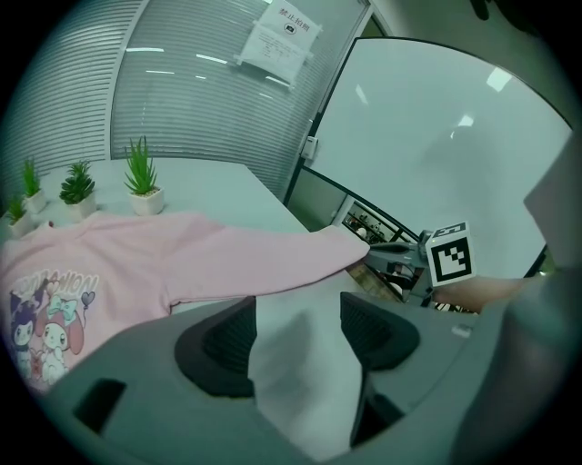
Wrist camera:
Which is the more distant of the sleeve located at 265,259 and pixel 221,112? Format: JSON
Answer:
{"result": "pixel 221,112"}
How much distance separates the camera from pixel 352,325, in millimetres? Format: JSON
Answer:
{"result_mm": 71}
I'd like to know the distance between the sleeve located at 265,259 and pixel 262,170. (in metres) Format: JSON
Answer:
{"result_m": 0.771}
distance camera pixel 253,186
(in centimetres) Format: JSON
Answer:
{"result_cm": 44.1}
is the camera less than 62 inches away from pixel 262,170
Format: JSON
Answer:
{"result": true}
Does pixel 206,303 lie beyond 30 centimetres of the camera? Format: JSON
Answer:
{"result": false}
